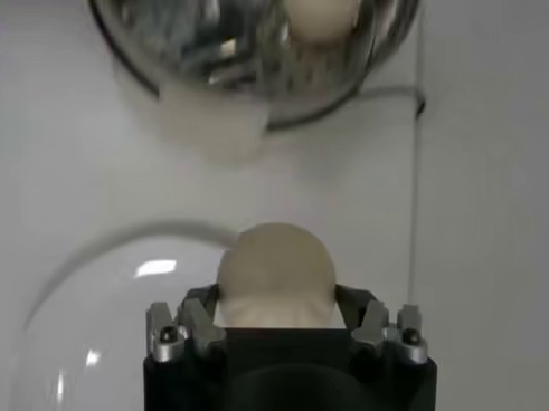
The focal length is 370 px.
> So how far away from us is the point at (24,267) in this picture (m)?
0.396 m.
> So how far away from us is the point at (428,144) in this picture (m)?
0.561 m.
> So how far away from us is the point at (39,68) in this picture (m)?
0.438 m.
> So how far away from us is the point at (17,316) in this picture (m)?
0.386 m.
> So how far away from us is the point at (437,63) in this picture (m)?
0.594 m.
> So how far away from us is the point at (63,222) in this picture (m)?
0.414 m.
